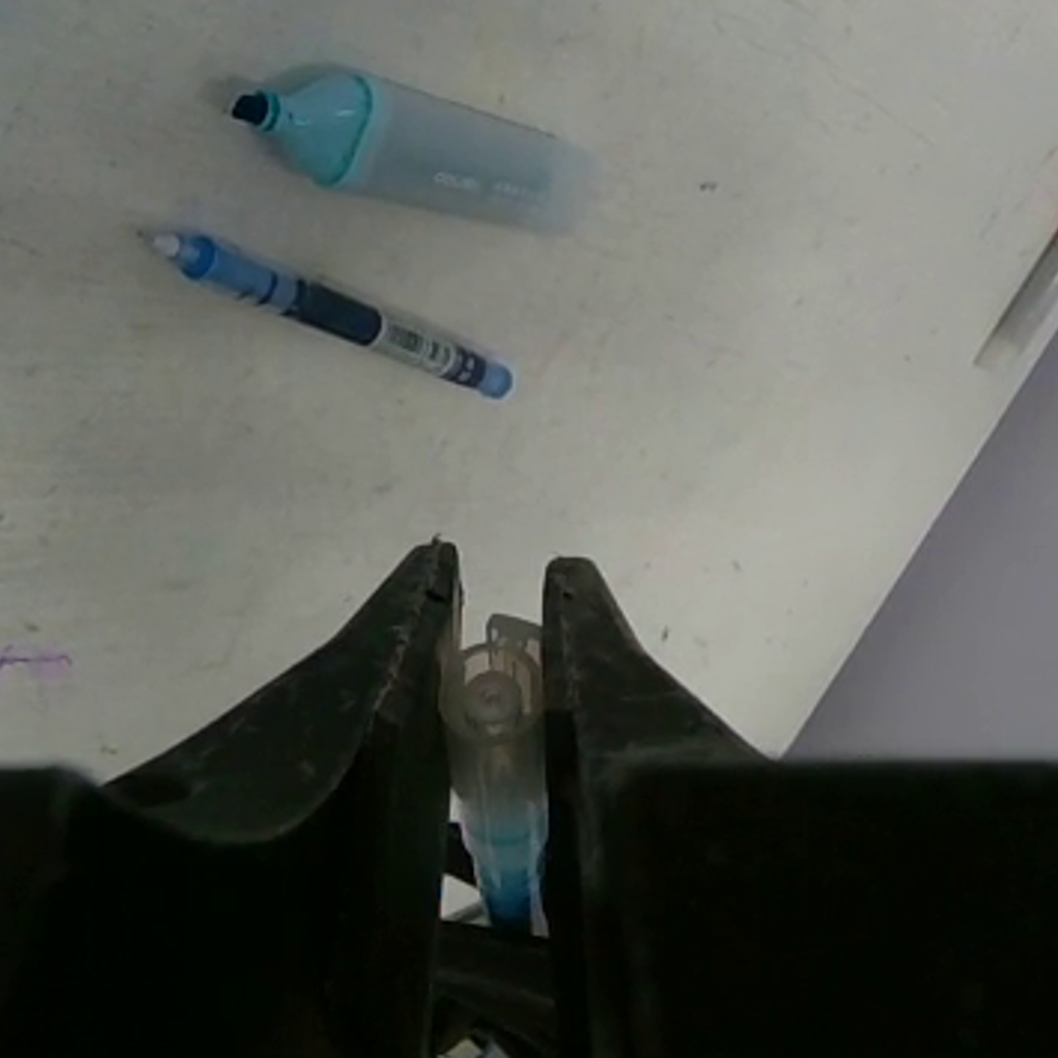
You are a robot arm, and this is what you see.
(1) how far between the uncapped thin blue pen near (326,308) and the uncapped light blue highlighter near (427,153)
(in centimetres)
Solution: around 4.0 centimetres
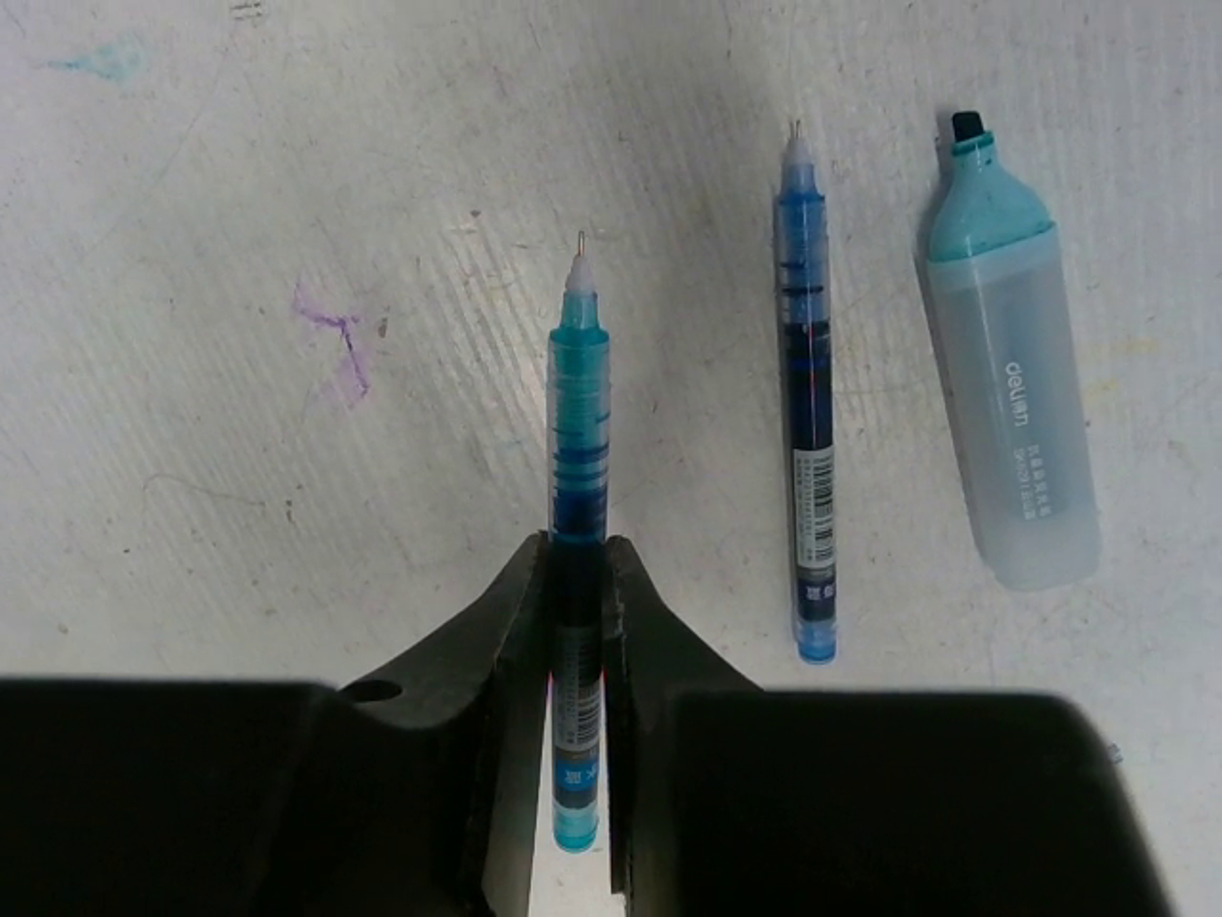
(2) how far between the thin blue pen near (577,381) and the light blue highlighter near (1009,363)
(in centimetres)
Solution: around 9.0 centimetres
